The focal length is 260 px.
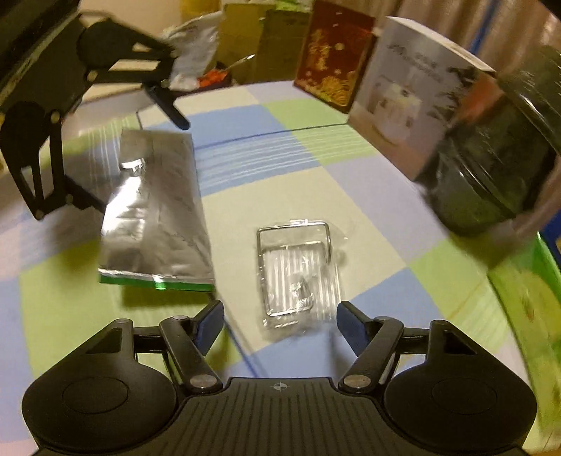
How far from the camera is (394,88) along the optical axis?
0.26 m

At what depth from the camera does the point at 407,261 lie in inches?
9.33

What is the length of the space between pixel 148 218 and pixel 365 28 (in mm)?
342

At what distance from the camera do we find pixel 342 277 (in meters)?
0.21

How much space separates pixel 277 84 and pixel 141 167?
1.052ft

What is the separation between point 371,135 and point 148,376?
0.37m

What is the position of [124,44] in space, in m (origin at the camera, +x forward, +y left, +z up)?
(0.127, 0.116, 0.148)

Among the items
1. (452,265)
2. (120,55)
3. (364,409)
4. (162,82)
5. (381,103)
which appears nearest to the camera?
(364,409)

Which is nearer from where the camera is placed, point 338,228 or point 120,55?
point 120,55

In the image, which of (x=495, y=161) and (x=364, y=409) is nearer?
(x=364, y=409)

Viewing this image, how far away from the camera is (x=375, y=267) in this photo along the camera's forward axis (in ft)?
0.74

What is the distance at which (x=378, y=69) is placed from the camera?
26.7 centimetres

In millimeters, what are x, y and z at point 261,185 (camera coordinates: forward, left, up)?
(254, 18, 56)

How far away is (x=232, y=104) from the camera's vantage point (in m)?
0.33

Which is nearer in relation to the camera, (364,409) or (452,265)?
(364,409)

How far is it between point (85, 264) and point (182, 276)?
96mm

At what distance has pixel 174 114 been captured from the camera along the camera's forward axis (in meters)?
0.20

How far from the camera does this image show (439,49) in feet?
0.62

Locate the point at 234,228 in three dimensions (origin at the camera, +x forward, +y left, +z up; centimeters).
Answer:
(22.0, 3.8, 1.2)

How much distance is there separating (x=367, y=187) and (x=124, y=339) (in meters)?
0.28

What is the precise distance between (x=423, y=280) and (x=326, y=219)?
0.11 m

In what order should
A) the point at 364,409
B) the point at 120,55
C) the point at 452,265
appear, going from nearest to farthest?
the point at 364,409 < the point at 120,55 < the point at 452,265

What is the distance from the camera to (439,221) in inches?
11.03
